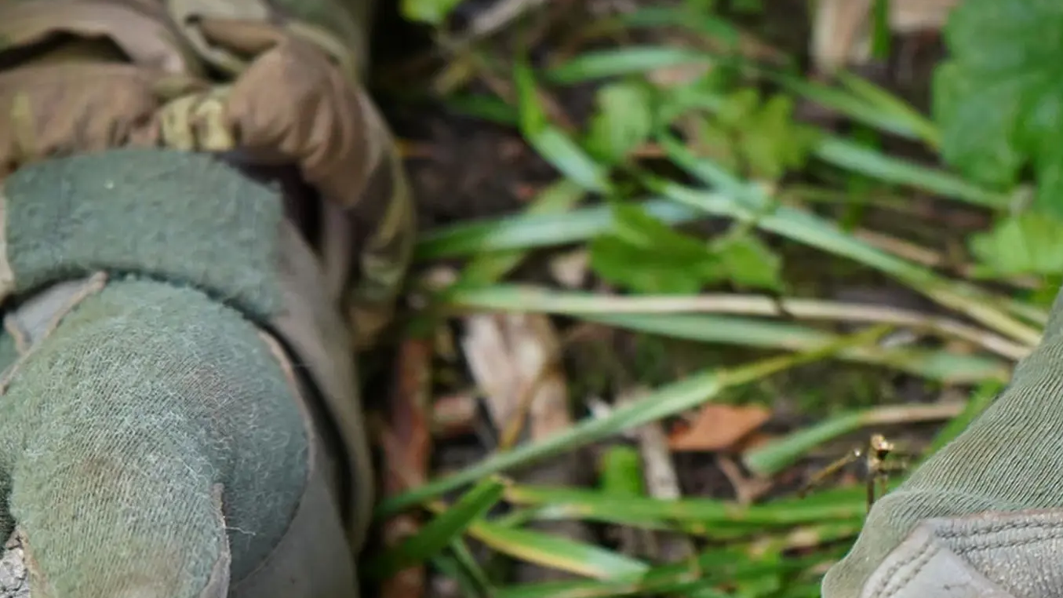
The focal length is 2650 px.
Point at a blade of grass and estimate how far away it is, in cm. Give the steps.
Position in the image: (715, 307)
Edge pixels: (443, 293), (1026, 352)
Span in pixels = √((1026 - 443)² + (352 - 293)²) = 586 px
Real span ≈ 11.7 cm
Depth = focal length × real span / span in pixels = 2650 × 11.7 / 586 = 52.9 cm
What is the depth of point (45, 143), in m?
0.457
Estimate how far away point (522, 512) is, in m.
0.498
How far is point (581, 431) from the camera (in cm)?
50.6
